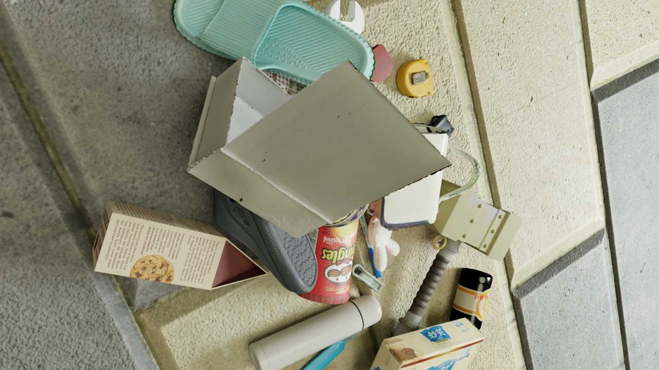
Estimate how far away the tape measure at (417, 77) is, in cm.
79.4
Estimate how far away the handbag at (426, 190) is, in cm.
72.3
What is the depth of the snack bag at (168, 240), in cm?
62.3
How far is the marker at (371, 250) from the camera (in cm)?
80.8
